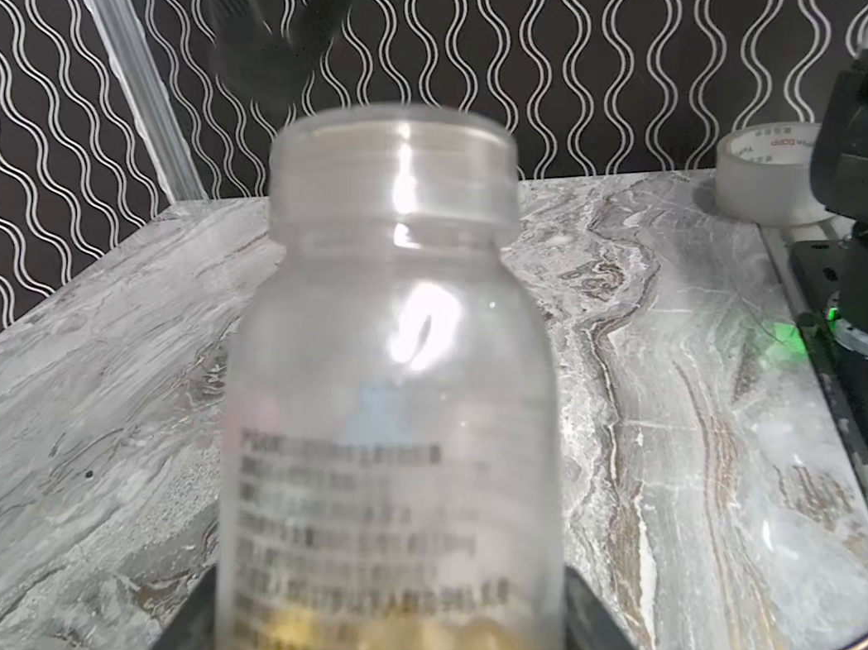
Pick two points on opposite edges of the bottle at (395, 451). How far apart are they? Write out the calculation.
True size: about 4.5 cm
Opposite edges: (223, 451), (558, 451)
Apparent size = 558 - 223 = 335 px
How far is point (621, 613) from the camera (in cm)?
23.9
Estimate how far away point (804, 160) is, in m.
0.426
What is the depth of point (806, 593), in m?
0.231
